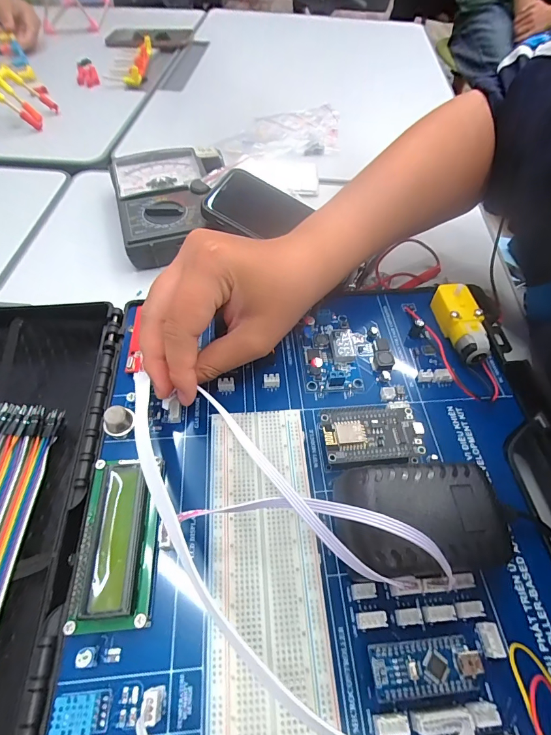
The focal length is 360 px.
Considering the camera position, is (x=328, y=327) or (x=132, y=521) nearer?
(x=132, y=521)

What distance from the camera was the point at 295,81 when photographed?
101.1 centimetres

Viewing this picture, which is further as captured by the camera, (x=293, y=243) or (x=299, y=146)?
(x=299, y=146)

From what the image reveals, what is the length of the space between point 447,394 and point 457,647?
14.1cm

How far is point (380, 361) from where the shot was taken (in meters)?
0.252

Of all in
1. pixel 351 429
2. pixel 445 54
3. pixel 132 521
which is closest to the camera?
pixel 132 521

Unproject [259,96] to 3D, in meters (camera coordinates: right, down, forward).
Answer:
(-0.048, -0.811, 1.090)

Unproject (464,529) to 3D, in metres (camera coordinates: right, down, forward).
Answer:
(0.087, 0.074, 0.167)

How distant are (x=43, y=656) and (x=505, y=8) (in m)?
1.795

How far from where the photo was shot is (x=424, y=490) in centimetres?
17.5

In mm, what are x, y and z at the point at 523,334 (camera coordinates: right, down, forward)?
(219, -29, 322)

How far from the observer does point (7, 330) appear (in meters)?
0.279

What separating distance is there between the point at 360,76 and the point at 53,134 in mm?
863

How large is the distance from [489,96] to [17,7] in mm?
831

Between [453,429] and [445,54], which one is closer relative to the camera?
[453,429]

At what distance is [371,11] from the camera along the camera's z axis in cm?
113.3

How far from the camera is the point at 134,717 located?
153 millimetres

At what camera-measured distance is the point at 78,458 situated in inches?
8.25

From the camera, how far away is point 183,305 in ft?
0.613

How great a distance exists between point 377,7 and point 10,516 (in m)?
1.579

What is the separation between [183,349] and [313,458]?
0.329 ft

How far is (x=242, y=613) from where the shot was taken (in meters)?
0.168

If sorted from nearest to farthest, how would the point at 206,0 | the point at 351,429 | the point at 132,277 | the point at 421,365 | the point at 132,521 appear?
the point at 132,521 → the point at 351,429 → the point at 421,365 → the point at 132,277 → the point at 206,0
